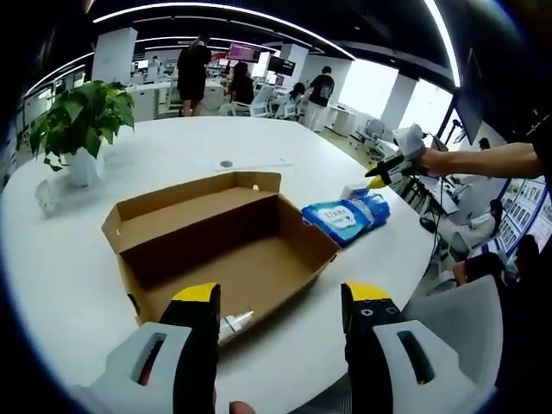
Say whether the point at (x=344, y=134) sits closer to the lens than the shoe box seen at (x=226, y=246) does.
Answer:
nope
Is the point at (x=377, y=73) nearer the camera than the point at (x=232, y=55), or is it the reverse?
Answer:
the point at (x=232, y=55)
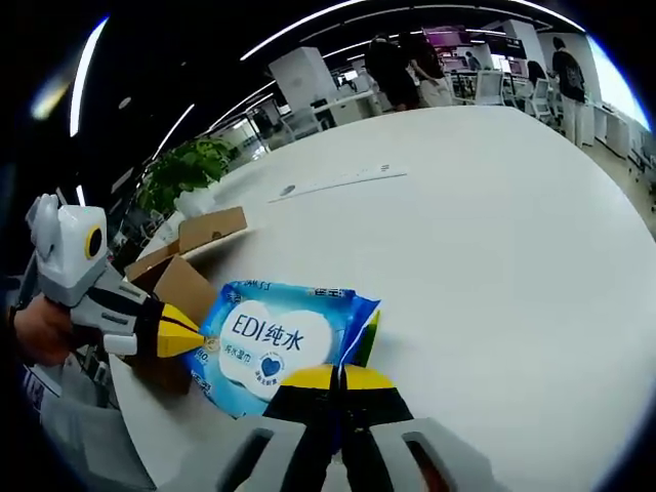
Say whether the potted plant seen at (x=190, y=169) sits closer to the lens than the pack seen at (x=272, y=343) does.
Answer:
nope
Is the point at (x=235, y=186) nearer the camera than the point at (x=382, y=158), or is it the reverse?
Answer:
the point at (x=382, y=158)
